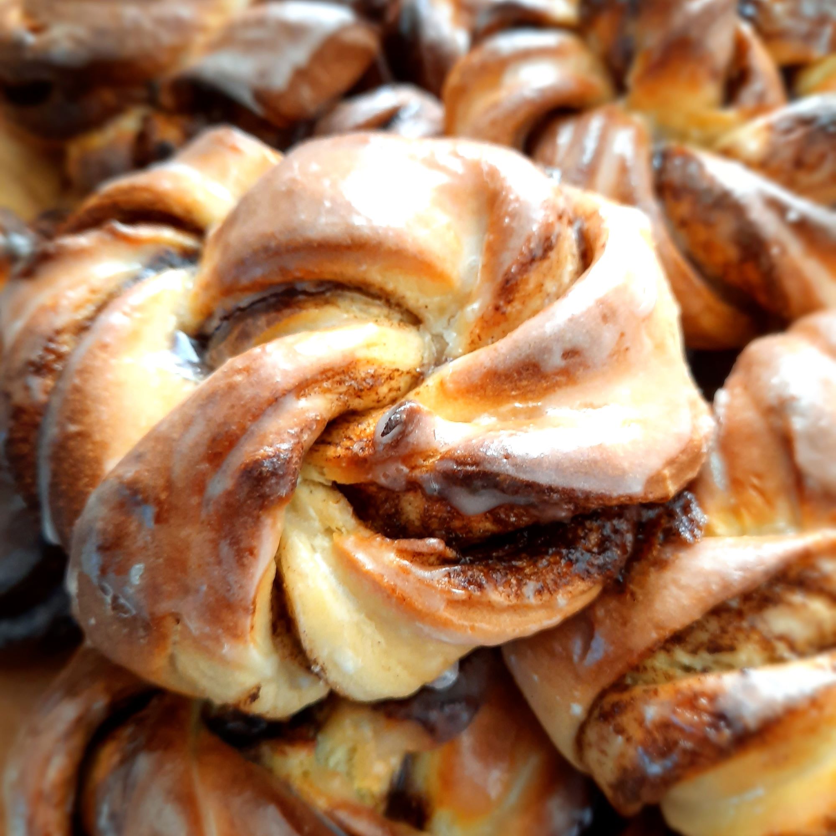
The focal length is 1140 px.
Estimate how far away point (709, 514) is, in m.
0.173
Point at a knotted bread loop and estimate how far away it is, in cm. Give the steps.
Pixel: (382, 420)
Opposite edges: (76, 601), (658, 265)
Span in pixels = sqrt((658 - 76)**2 + (601 - 265)**2) = 672 px
Physical span ~ 9.5 cm
Distance from the camera = focal length * physical span / span in pixels = 1140 * 9.5 / 672 = 16.1 cm
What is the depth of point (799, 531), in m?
0.167
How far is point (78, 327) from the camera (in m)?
0.181
